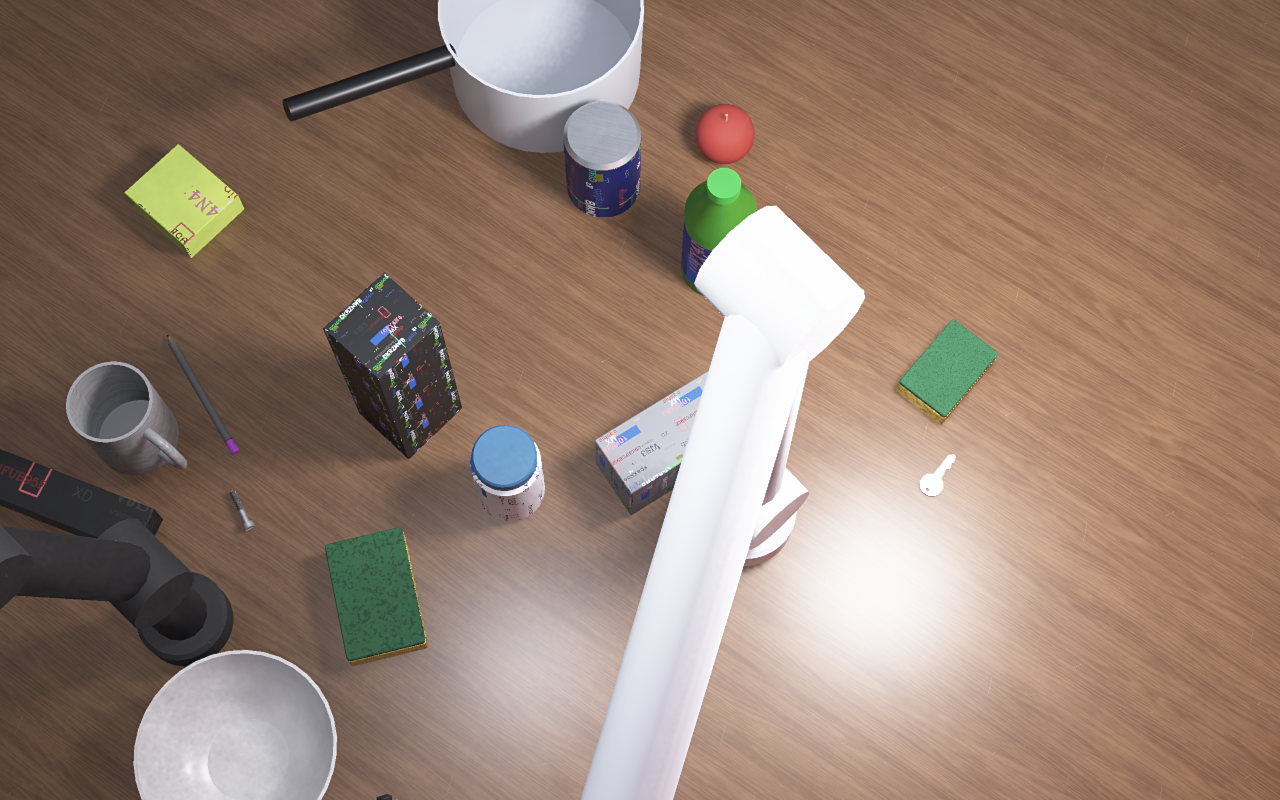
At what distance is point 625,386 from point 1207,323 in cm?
57.3

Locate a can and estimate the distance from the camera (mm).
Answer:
(602, 159), 1632 mm

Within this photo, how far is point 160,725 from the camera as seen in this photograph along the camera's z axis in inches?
59.80

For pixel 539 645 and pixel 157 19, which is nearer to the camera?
pixel 539 645

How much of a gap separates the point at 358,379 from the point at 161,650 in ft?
0.991

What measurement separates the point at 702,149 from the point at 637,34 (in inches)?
5.21

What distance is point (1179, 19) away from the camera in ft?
5.960

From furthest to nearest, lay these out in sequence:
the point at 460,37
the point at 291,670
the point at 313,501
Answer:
1. the point at 460,37
2. the point at 313,501
3. the point at 291,670

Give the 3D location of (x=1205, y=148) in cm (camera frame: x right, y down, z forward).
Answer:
(57.5, -25.6, 176.5)

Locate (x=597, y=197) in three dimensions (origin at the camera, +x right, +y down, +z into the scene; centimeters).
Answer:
(-4.1, -19.7, 168.7)

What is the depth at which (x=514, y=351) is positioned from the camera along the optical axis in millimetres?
1683

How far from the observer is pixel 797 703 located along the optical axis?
1568 millimetres

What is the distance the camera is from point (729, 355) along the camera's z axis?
3.575 feet

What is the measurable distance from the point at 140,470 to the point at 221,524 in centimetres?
9.2

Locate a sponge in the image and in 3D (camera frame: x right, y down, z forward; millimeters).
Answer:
[946,371], at (291, -27, 1649)

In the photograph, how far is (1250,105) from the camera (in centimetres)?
178.2

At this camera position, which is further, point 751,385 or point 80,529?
point 80,529

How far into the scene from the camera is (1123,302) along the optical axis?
67.14 inches

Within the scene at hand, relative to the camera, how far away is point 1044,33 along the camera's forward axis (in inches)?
71.25
